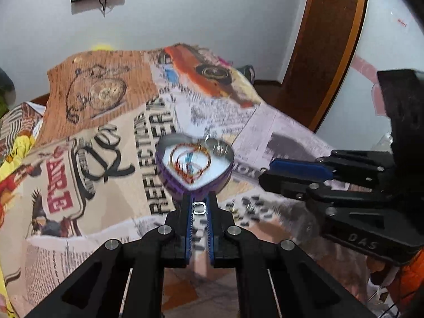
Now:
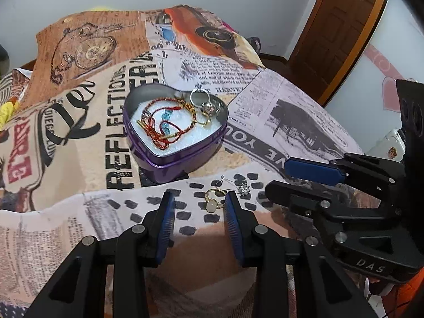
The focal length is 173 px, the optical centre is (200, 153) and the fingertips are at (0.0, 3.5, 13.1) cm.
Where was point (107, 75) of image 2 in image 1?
[127, 120]
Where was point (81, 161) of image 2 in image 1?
[125, 196]
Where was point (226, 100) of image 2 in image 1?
[230, 140]
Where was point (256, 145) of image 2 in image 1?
[256, 174]
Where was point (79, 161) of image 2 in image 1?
[123, 196]
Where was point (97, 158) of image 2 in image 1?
[139, 193]
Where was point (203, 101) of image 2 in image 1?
[214, 144]
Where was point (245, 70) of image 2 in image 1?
[243, 109]
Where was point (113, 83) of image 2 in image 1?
[137, 130]
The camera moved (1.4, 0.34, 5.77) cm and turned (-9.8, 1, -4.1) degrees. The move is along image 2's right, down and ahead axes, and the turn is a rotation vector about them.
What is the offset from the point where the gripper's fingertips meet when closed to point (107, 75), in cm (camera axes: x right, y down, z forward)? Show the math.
Match in image 1: (127, 120)
Lens distortion: too large to triangulate
Depth ≈ 23.6 cm
Right of the camera ≈ -15.5 cm
Down from the camera ≈ -12.9 cm
Offset = (right, down, depth) - fingertips = (-15.5, -12.9, 23.6) - (0.0, 3.5, 13.1) = (-15.5, -16.4, 10.5) cm
Would the fingertips close on that exact spot? no
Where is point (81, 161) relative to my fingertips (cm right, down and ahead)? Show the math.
Match in image 1: (125, 196)
Lens distortion: too large to triangulate
Depth ≈ 12.7 cm
Right of the camera ≈ -10.5 cm
Down from the camera ≈ 0.7 cm
Offset = (right, down, depth) - fingertips = (-10.5, 0.7, 12.7) - (0.0, 3.5, 13.1) = (-10.5, -2.8, -0.4) cm
Would the fingertips close on that exact spot? no
